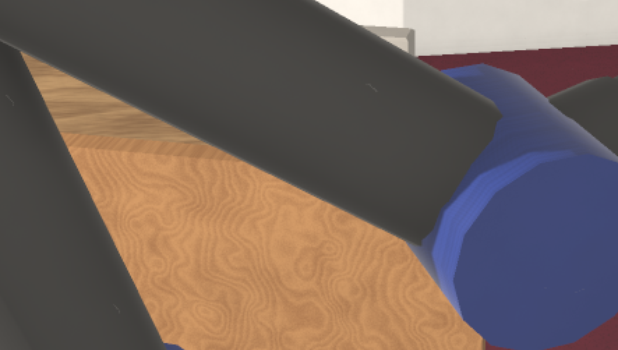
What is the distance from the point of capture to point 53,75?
1604 millimetres

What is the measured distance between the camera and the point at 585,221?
0.465 metres

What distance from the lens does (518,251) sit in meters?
0.462

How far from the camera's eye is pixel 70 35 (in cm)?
42.5

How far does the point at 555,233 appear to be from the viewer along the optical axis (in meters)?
0.464

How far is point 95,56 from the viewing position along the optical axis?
0.430 meters

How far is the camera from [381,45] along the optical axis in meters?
0.470
